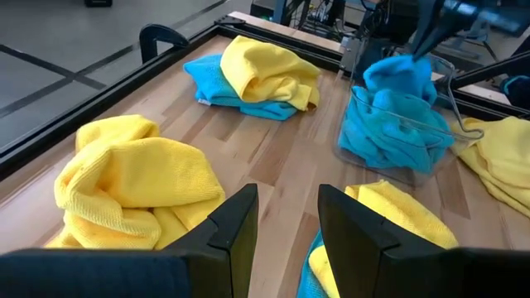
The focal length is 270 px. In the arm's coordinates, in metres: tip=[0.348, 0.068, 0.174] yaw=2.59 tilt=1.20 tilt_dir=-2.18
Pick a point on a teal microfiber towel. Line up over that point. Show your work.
Teal microfiber towel: at (398, 76)
Where the gripper would land: below the image
Gap right in the image ≈ 0.210 m
Gap up in the image ≈ 0.325 m
Image right, in the arm's axes = (cos(yaw), sin(yaw)) = (cos(2.59), sin(2.59)) = (-0.852, 0.524)
Image up, in the arm's axes = (-sin(yaw), cos(yaw)) = (-0.524, -0.852)
Move = gap right · image right + gap up · image up = 0.210 · (-0.852, 0.524) + 0.325 · (-0.524, -0.852) = (-0.349, -0.167) m
Goal = tip + move = (0.348, 0.068) + (-0.349, -0.167) = (-0.001, -0.099) m
Length of the move = √((-0.349)² + (-0.167)²) = 0.387 m
Already lined up (within 0.02 m)? 0.387 ≥ 0.02, so no
